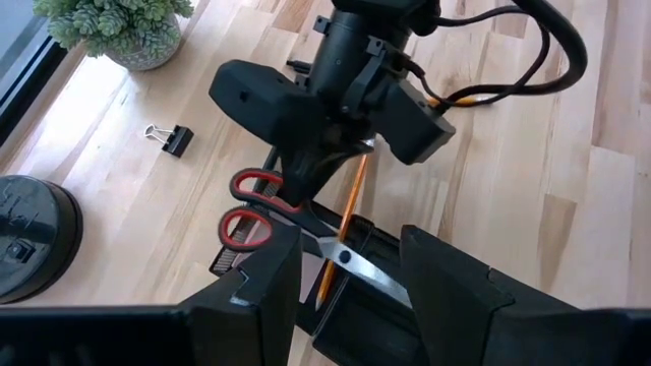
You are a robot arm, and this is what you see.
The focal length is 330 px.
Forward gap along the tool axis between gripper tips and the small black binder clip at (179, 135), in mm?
258 millimetres
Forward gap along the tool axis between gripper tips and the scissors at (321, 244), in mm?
150 millimetres
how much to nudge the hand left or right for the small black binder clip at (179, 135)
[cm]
Left: 17.3 centimetres
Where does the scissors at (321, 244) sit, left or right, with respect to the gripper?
Left
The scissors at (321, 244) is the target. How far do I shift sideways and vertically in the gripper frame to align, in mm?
Left: 15 millimetres / down: 87 millimetres
